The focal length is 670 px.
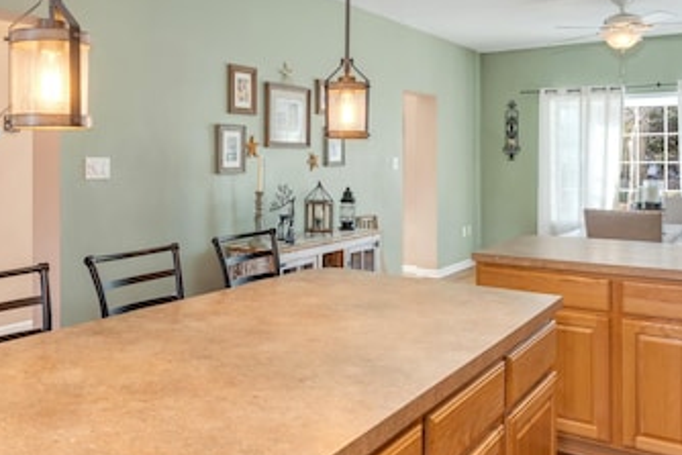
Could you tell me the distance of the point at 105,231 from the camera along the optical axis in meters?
3.28

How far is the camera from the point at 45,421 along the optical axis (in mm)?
1091

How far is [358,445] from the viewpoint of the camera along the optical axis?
1092mm

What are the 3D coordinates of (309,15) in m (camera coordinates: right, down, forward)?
(-0.24, -1.55, 4.77)

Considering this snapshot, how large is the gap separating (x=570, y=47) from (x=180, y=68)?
499cm

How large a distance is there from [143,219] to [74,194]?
1.52ft

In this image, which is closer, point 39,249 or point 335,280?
point 335,280

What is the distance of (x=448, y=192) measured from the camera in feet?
23.7

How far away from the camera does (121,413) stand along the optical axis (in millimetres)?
1137

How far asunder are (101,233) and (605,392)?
7.78 ft

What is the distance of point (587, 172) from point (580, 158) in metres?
0.16

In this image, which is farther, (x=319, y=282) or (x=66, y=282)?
(x=66, y=282)

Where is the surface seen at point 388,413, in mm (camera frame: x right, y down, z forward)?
(76, 313, 1192)

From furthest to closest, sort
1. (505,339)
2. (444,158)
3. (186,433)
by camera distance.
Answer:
(444,158), (505,339), (186,433)

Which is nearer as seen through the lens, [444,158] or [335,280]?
[335,280]

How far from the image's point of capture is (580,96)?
7167 millimetres

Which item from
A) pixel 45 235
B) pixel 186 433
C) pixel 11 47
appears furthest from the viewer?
pixel 45 235

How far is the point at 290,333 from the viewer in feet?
5.43

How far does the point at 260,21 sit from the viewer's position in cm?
428

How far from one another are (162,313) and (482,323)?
0.85 m

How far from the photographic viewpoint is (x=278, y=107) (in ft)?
14.7

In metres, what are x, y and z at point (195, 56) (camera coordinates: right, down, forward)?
(-0.85, -1.00, 3.75)

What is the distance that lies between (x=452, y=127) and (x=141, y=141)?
4.44 metres
